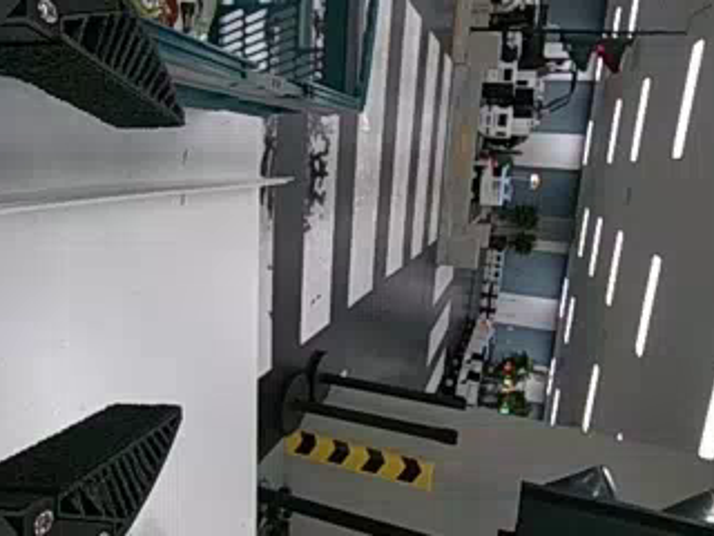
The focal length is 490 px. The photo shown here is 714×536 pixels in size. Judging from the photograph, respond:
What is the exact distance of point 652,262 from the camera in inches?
233.48

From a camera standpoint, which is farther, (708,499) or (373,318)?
(373,318)

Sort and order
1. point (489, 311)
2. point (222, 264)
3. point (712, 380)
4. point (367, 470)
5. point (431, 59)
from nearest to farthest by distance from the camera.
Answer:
point (222, 264)
point (367, 470)
point (712, 380)
point (431, 59)
point (489, 311)

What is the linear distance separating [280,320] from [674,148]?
5.421 metres

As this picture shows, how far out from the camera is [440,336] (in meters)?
8.239

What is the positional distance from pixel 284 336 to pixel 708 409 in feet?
11.616

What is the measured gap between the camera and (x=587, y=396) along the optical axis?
8501 mm

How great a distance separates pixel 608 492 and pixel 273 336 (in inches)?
59.21

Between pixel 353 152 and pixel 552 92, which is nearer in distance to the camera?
pixel 353 152

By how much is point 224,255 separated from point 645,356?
629.2cm

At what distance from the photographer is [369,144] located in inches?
130.86

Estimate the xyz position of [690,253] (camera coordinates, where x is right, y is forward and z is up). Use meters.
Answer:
(3.286, 4.679, 0.144)

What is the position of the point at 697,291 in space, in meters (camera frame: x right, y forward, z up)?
(3.137, 4.379, -0.216)

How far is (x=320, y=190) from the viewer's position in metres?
2.635

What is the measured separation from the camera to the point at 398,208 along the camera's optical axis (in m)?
4.318

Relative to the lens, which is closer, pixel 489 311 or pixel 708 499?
pixel 708 499

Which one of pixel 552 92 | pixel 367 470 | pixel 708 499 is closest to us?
pixel 708 499

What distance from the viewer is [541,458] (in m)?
2.564

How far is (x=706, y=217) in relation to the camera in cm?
438.0

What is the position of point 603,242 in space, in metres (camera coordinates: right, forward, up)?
(4.790, 9.289, 0.501)

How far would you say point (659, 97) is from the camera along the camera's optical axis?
655.4cm

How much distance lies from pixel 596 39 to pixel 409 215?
3138 millimetres

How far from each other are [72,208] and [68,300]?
0.067 metres
